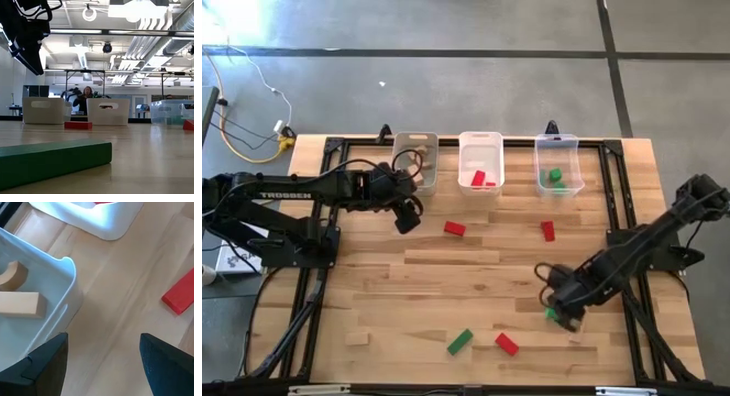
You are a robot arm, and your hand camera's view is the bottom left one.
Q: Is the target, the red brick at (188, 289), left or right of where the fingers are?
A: The side of the gripper that the red brick at (188, 289) is on is the right.
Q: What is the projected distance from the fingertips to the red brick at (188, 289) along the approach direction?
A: Depth-wise, along the approach, the red brick at (188, 289) lies in front of the fingers by 13.2 cm.
